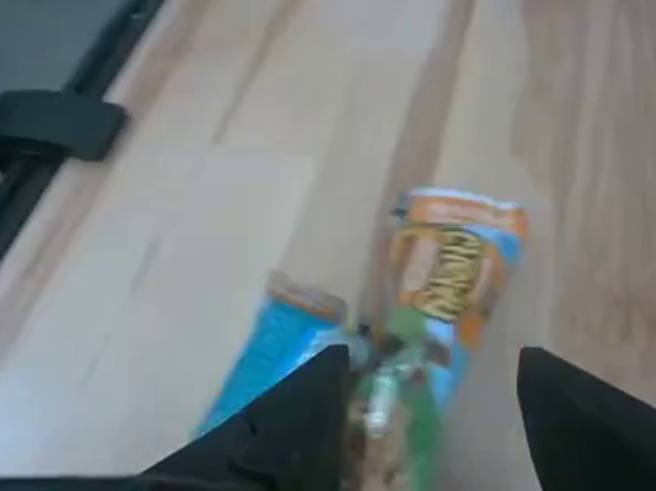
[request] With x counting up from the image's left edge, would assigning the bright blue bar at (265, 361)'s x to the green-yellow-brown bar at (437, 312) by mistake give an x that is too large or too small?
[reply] too small
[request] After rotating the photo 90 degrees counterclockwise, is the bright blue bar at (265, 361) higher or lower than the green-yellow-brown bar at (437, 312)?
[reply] lower
